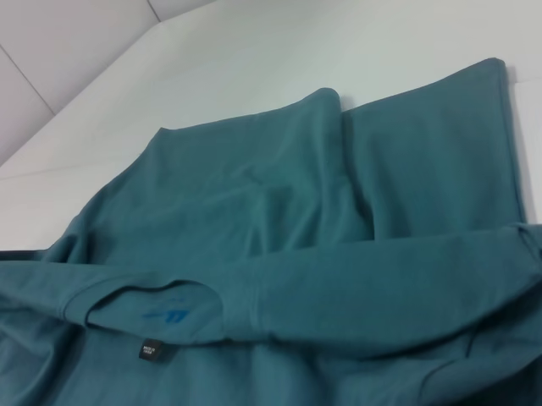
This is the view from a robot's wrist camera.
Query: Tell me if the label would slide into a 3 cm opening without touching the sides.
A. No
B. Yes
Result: B.
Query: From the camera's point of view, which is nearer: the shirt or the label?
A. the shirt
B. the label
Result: B.
